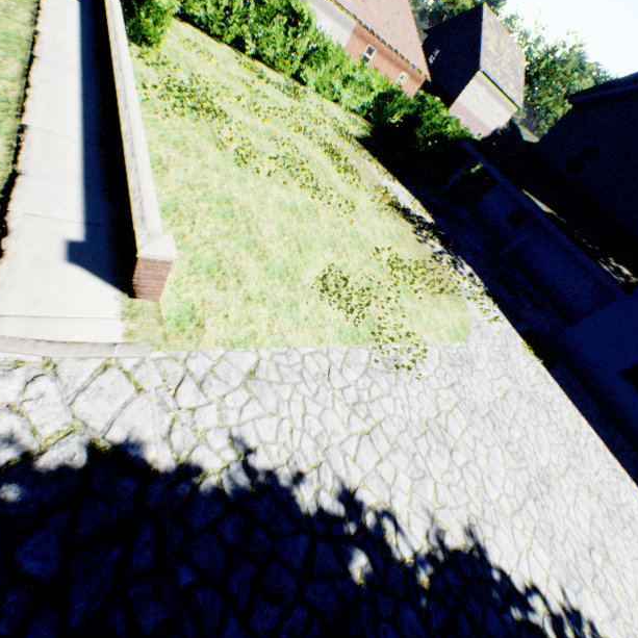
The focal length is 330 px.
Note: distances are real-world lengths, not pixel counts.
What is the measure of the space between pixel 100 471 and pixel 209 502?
1135mm

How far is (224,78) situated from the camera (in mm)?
12159

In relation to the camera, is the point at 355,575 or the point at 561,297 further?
the point at 561,297

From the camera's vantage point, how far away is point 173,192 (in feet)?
21.5

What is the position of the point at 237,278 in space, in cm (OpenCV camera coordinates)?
(-147, -74, 603)

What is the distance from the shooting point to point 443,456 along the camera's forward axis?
6.03 m

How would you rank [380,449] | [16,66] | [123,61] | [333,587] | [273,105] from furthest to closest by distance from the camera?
[273,105], [123,61], [16,66], [380,449], [333,587]

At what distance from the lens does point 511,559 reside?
5.40 meters

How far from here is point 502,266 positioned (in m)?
16.8

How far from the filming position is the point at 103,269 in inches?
180

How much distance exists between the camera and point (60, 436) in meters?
3.24

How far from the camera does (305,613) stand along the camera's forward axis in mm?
3466

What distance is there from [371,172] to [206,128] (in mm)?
7998

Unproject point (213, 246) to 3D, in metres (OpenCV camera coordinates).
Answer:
(-1.97, -1.37, 6.22)

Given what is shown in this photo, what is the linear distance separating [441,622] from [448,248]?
12385 millimetres

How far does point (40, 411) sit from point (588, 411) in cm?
1410

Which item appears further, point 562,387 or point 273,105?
point 273,105

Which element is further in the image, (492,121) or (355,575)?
(492,121)

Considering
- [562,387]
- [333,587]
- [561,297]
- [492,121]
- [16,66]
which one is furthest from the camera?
[492,121]

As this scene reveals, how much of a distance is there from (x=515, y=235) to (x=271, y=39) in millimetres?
16278

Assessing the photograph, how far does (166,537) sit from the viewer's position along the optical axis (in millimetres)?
3234

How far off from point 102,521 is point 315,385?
3181 mm

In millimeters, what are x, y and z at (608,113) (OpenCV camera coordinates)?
(14099, -10000, 16329)
